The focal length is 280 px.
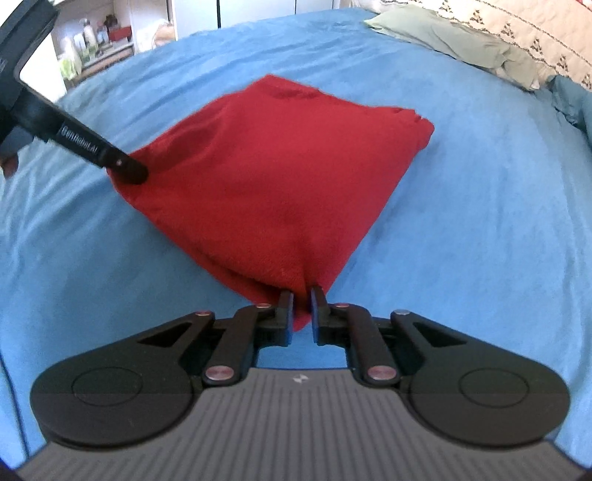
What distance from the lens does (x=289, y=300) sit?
0.110m

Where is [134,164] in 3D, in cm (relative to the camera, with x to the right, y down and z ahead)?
(-12.2, -5.2, 17.0)

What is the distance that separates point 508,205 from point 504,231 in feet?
0.177

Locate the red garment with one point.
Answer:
(281, 173)

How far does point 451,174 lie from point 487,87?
2.190 ft

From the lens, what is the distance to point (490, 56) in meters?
0.633

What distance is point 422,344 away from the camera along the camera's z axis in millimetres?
67

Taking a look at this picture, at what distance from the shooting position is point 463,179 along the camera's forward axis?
0.259m

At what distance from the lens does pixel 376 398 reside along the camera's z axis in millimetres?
49

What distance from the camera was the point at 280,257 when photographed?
14.1 centimetres

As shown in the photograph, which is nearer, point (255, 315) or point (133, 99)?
point (255, 315)

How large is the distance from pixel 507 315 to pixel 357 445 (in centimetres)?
19.4

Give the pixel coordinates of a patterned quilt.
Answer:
(536, 29)

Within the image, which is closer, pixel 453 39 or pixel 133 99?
pixel 133 99

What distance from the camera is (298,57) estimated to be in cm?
46.1

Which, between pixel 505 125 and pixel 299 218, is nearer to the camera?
pixel 299 218

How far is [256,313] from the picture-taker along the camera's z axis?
91mm

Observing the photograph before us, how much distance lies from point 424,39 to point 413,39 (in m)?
0.040

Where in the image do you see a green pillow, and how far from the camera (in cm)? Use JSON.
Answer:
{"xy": [444, 37], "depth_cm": 66.6}

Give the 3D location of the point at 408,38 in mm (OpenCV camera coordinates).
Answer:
(367, -672, 709)
